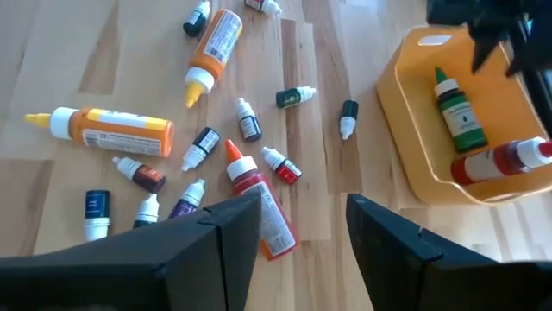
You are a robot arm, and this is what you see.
For someone standing in front of the camera and facing it, is the red bottle seen at x=499, y=161 to their right or left? left
Imagine walking toward the camera from a point far beyond both objects along its line of sight. Which would you reach second, the large orange-labelled bottle seen at x=109, y=130 or the green-capped food coloring bottle seen at x=456, y=110? the large orange-labelled bottle
Suppose the large orange-labelled bottle seen at x=109, y=130 is moved to where the red bottle seen at x=499, y=161 now sits. Which way does it go in the image, left or right? right
If x runs from the photo's left edge rightward, is the large orange-labelled bottle seen at x=109, y=130's x minus the green-capped food coloring bottle seen at x=456, y=110's x positive? no
